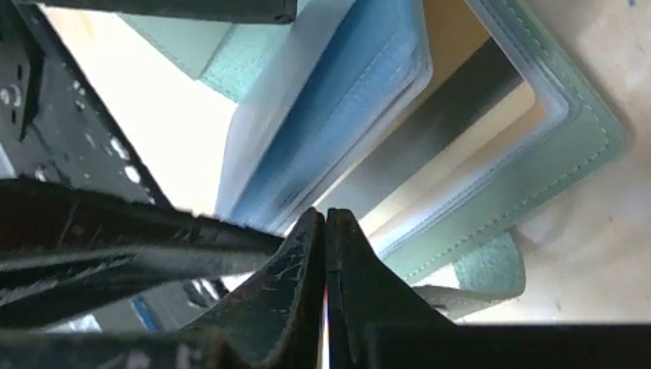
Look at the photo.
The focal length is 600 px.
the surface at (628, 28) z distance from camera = 12.0 cm
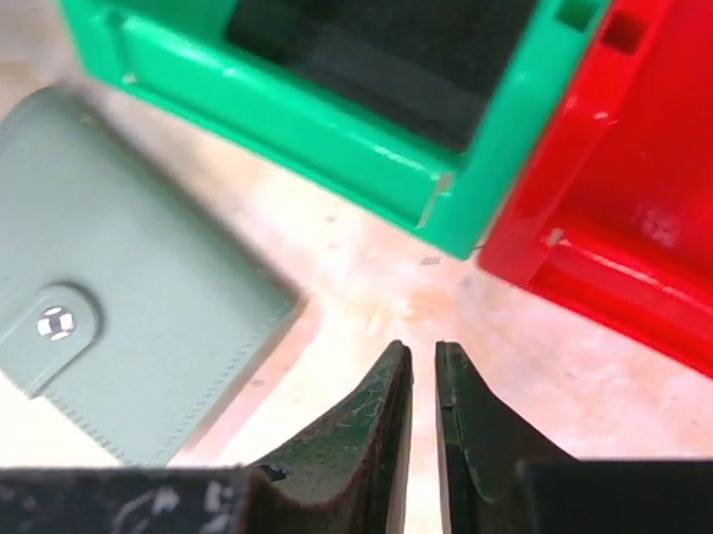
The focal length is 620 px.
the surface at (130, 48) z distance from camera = 16.9 cm
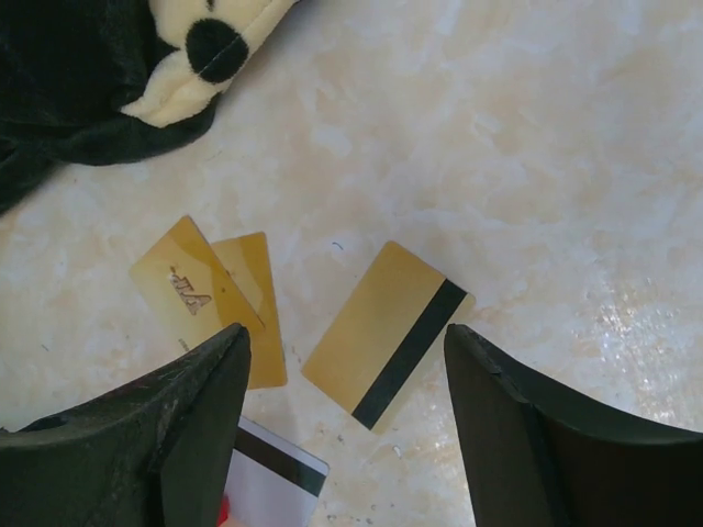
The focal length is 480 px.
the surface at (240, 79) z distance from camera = 27.9 cm
